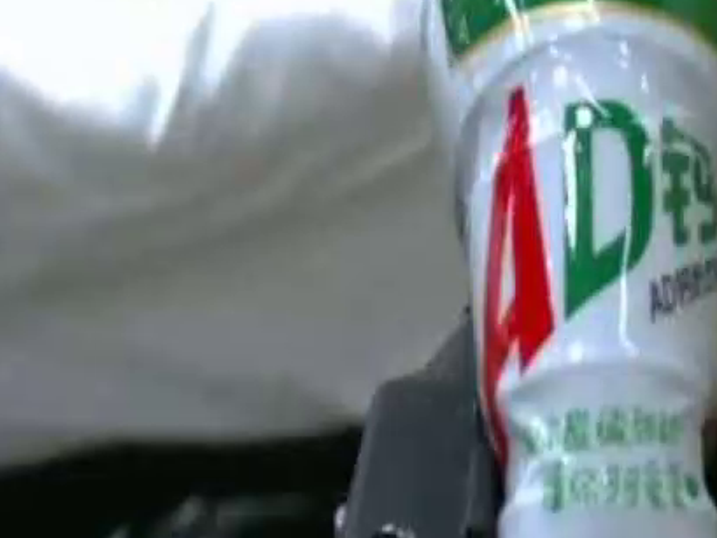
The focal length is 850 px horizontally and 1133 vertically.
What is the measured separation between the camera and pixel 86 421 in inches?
22.68

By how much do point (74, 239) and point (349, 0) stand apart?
22.6 cm

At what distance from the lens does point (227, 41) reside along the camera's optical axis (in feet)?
1.91

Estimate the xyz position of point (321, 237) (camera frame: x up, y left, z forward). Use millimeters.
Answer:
(16, 24, 643)

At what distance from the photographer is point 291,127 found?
1.984 feet

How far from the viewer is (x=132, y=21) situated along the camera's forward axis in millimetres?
567

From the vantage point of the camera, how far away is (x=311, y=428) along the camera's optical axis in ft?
2.14

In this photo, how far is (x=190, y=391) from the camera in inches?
23.77

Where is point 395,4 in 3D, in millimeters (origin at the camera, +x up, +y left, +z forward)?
(145, -30, 653)

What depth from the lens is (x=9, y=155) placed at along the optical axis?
0.52 meters

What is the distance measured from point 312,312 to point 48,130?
0.20 meters

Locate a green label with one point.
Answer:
[593, 253]

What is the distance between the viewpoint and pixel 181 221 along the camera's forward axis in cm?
57.9

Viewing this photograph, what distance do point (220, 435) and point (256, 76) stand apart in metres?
0.19

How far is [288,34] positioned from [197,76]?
7.0 cm
